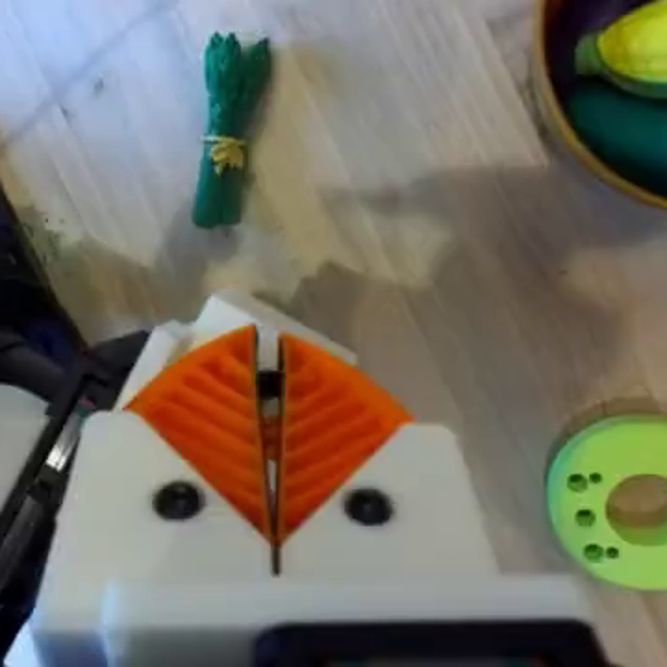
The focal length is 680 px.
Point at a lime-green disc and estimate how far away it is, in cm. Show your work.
Location: (660, 556)
Edges: (648, 415), (648, 590)
Size in pixels = 590 - 415 = 175 px
Real size ≈ 9.0 cm
Distance from the camera = focal length × real size / size in pixels = 680 × 9.0 / 175 = 35.0 cm
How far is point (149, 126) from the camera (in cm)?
38.8
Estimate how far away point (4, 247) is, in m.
0.404
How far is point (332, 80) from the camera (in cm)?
35.6
